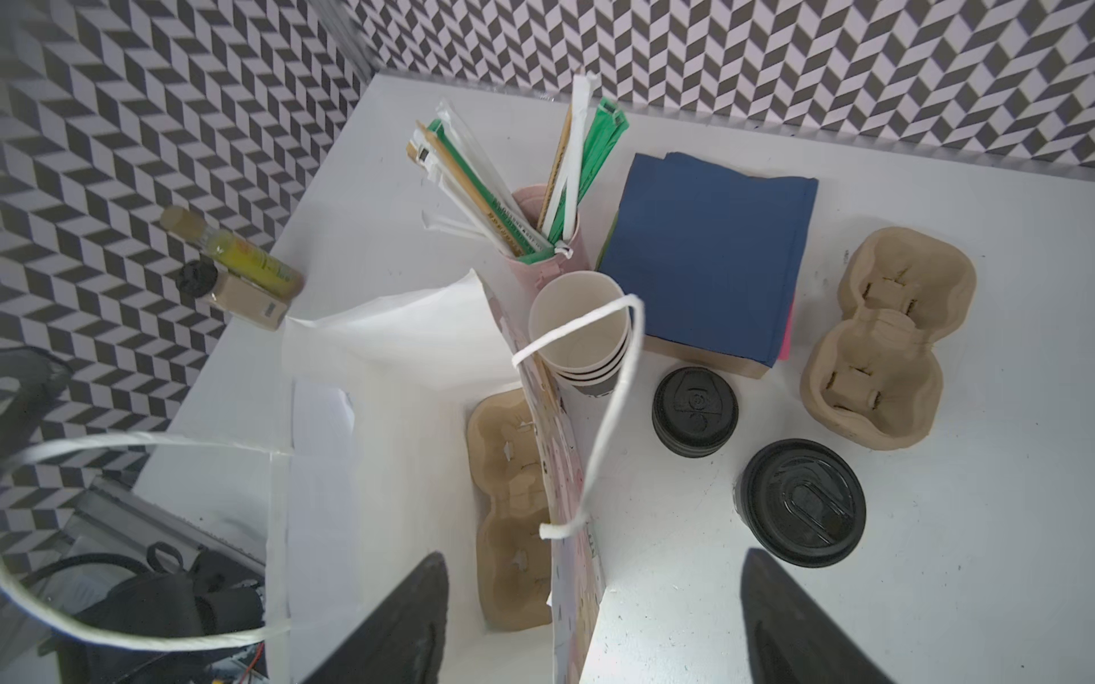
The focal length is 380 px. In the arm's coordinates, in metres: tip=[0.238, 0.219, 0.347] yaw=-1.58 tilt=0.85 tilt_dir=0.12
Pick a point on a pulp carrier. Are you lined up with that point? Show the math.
Pulp carrier: at (509, 503)
Spot straight below the gripper: (612, 526)
Error right in the image ≈ -0.104 m
Error up in the image ≈ 0.019 m
Image right, in the arm's axes = (cos(yaw), sin(yaw)) = (cos(-1.58), sin(-1.58)) = (-0.009, -1.000)
Image up, in the arm's axes = (-sin(yaw), cos(yaw)) = (1.000, -0.009)
Move = error right × image right + error up × image up = -0.104 × (-0.009, -1.000) + 0.019 × (1.000, -0.009) = (0.020, 0.104) m
Goal = tip + move = (0.238, 0.219) + (0.020, 0.104) = (0.258, 0.323) m
Length of the move = √(0.020² + 0.104²) = 0.106 m
Lined up (within 0.02 m)? 0.106 ≥ 0.02, so no
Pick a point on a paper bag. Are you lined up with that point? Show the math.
Paper bag: at (386, 356)
Spot straight below the gripper: (612, 526)
Error right in the image ≈ -0.151 m
Error up in the image ≈ 0.107 m
Image right, in the arm's axes = (cos(yaw), sin(yaw)) = (cos(-1.58), sin(-1.58)) = (-0.009, -1.000)
Image up, in the arm's axes = (-sin(yaw), cos(yaw)) = (1.000, -0.009)
Move = error right × image right + error up × image up = -0.151 × (-0.009, -1.000) + 0.107 × (1.000, -0.009) = (0.108, 0.150) m
Goal = tip + move = (0.238, 0.219) + (0.108, 0.150) = (0.346, 0.369) m
Length of the move = √(0.108² + 0.150²) = 0.185 m
Lined up (within 0.02 m)? 0.185 ≥ 0.02, so no
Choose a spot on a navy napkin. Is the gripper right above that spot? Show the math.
Navy napkin: at (708, 255)
Spot straight below the gripper: (612, 526)
Error right in the image ≈ 0.119 m
Error up in the image ≈ 0.262 m
Image right, in the arm's axes = (cos(yaw), sin(yaw)) = (cos(-1.58), sin(-1.58)) = (-0.009, -1.000)
Image up, in the arm's axes = (-sin(yaw), cos(yaw)) = (1.000, -0.009)
Move = error right × image right + error up × image up = 0.119 × (-0.009, -1.000) + 0.262 × (1.000, -0.009) = (0.261, -0.121) m
Goal = tip + move = (0.238, 0.219) + (0.261, -0.121) = (0.499, 0.098) m
Length of the move = √(0.261² + (-0.121)²) = 0.288 m
Lined up (within 0.02 m)? 0.288 ≥ 0.02, so no
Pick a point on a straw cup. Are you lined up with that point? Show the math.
Straw cup: at (545, 201)
Spot straight below the gripper: (612, 526)
Error right in the image ≈ -0.055 m
Error up in the image ≈ 0.295 m
Image right, in the arm's axes = (cos(yaw), sin(yaw)) = (cos(-1.58), sin(-1.58)) = (-0.009, -1.000)
Image up, in the arm's axes = (-sin(yaw), cos(yaw)) = (1.000, -0.009)
Move = error right × image right + error up × image up = -0.055 × (-0.009, -1.000) + 0.295 × (1.000, -0.009) = (0.295, 0.052) m
Goal = tip + move = (0.238, 0.219) + (0.295, 0.052) = (0.533, 0.271) m
Length of the move = √(0.295² + 0.052²) = 0.300 m
Lined up (within 0.02 m)? 0.300 ≥ 0.02, so no
